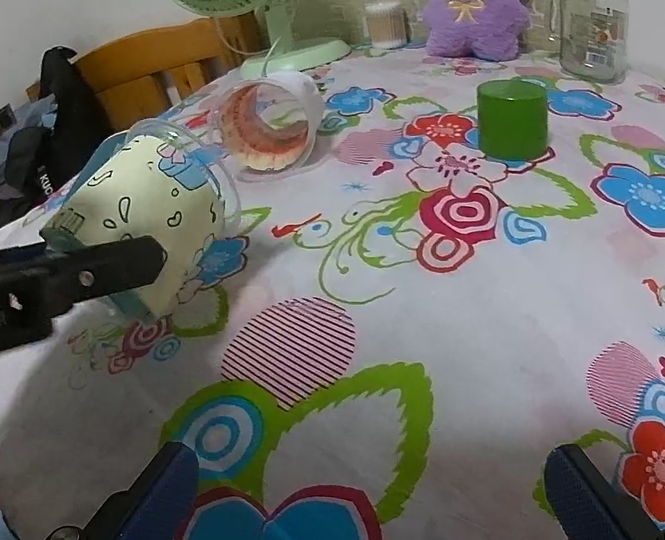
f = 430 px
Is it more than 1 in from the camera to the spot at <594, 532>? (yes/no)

yes

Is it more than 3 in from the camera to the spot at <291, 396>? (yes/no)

yes

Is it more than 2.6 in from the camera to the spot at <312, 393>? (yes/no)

yes

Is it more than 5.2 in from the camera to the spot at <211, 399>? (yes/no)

yes

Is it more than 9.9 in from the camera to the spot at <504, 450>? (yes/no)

no

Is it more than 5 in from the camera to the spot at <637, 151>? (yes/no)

yes

